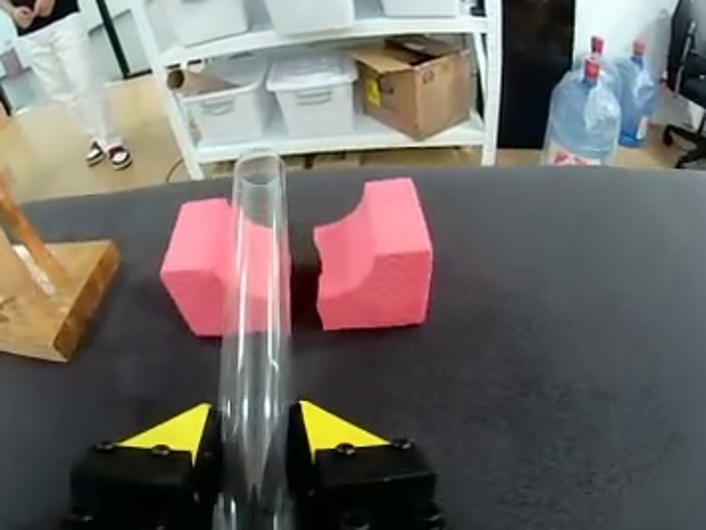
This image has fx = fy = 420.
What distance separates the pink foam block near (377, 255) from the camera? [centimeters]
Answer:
13.4 cm
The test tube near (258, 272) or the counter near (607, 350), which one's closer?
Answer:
The test tube
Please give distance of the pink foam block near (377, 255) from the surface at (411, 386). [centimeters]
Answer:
4.8 cm
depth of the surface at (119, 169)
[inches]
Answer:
71.3 in
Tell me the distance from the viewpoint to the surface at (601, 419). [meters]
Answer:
0.125 m
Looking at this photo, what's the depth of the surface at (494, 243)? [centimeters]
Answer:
19.0 cm
